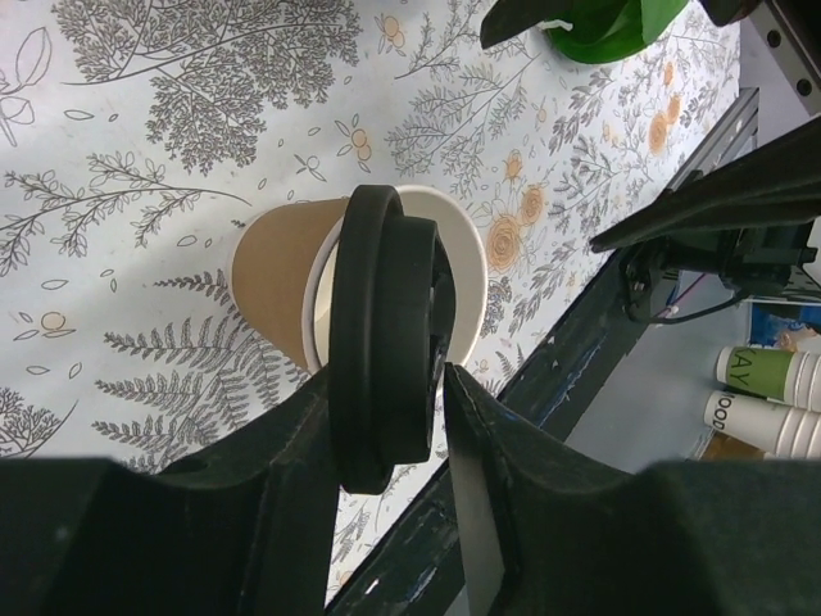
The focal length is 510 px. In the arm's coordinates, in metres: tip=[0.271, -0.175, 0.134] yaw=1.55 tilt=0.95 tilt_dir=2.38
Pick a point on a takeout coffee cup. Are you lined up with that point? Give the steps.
Takeout coffee cup: at (284, 257)
Where the gripper would land if it went straight down: (258, 320)
Gap right in the picture: about -0.004 m
Gap up in the picture: about 0.029 m
Picture right, in the arm's axes = (cos(yaw), sin(yaw)) = (cos(1.55), sin(1.55)) = (0.021, 1.000)
Picture up, in the arm's axes = (-sin(yaw), cos(yaw)) = (-1.000, 0.021)
Move = gap right * picture right + gap up * picture up = -0.004 * (0.021, 1.000) + 0.029 * (-1.000, 0.021) = (-0.029, -0.003) m
Goal = tip + move = (0.271, -0.175) + (-0.029, -0.003) = (0.242, -0.178) m
Distance to move = sqrt((-0.029)^2 + (-0.003)^2) = 0.029 m
Lined up (within 0.02 m)? 0.029 >= 0.02, so no
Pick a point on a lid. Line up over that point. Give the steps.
Lid: at (394, 291)
Where the gripper would land if it went straight down: (258, 320)
Gap right in the picture: about -0.019 m (measured in the arm's xy plane; from this camera angle, the point appears right of the landing spot)
Gap up in the picture: about 0.030 m
Picture right, in the arm's axes = (cos(yaw), sin(yaw)) = (cos(1.55), sin(1.55)) = (0.021, 1.000)
Picture up, in the arm's axes = (-sin(yaw), cos(yaw)) = (-1.000, 0.021)
Move = gap right * picture right + gap up * picture up = -0.019 * (0.021, 1.000) + 0.030 * (-1.000, 0.021) = (-0.030, -0.018) m
Goal = tip + move = (0.271, -0.175) + (-0.030, -0.018) = (0.241, -0.193) m
Distance to move = sqrt((-0.030)^2 + (-0.018)^2) = 0.035 m
Already lined up (within 0.02 m)? 0.035 >= 0.02, so no
